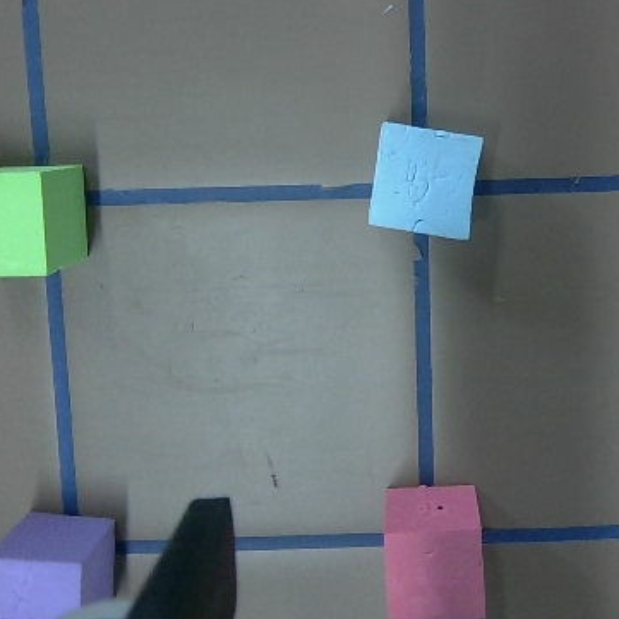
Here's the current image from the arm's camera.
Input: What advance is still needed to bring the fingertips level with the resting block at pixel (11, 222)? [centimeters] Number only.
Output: 29.9
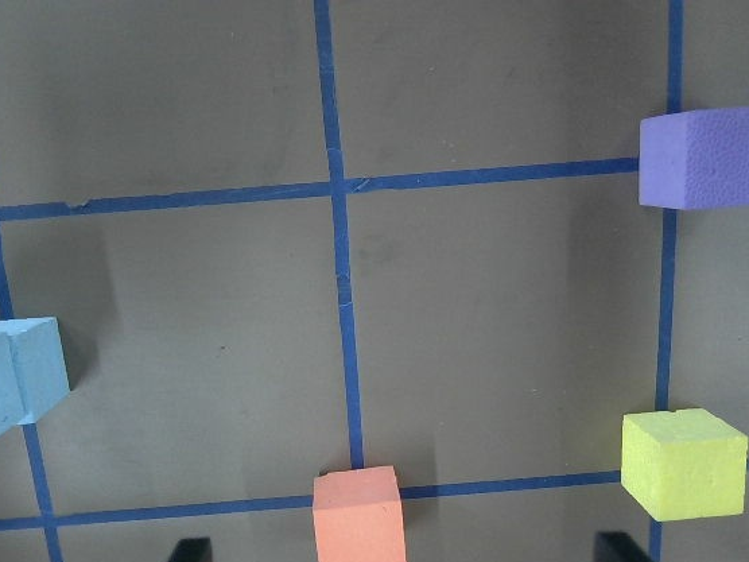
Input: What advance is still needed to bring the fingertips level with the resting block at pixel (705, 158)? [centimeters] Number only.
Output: 23.5
